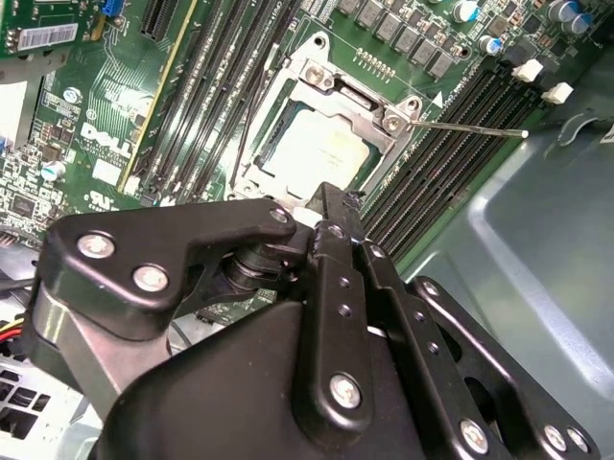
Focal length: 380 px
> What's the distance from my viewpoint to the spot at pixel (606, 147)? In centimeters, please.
16.3 centimeters
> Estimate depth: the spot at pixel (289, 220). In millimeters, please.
114 millimeters
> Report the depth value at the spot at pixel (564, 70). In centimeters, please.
18.4 centimeters
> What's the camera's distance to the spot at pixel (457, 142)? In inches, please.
7.8 inches
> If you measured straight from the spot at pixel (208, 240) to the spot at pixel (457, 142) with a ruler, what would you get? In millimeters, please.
158 millimeters
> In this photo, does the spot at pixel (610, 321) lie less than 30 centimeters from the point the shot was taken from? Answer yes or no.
Yes
